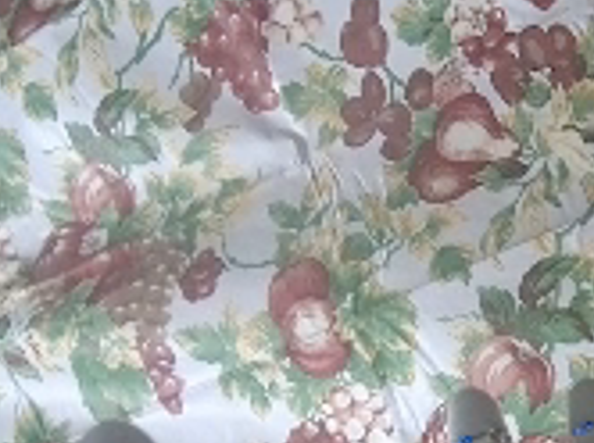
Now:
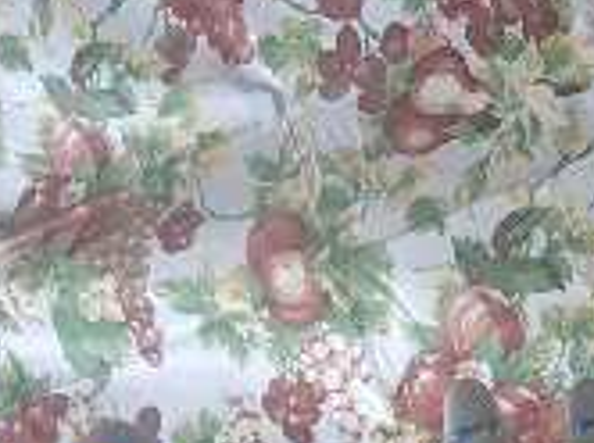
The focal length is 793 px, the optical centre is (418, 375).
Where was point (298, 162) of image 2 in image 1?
[321, 209]
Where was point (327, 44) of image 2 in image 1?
[351, 91]
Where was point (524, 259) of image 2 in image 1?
[552, 308]
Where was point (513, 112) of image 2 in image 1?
[540, 159]
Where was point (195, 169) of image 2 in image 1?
[217, 216]
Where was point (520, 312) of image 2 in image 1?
[548, 363]
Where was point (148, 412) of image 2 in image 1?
out of view
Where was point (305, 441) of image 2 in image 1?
out of view
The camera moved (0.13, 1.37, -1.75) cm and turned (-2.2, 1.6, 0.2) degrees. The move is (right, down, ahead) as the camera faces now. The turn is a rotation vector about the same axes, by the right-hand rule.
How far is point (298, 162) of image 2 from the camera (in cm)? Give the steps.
Same point in image 1: (321, 209)
Lens distortion: small, but non-square pixels can throw off triangulation
Depth by eye ≈ 67.1 cm
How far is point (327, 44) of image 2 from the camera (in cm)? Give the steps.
Same point in image 1: (351, 91)
Lens distortion: small, but non-square pixels can throw off triangulation
Depth by eye ≈ 68.1 cm
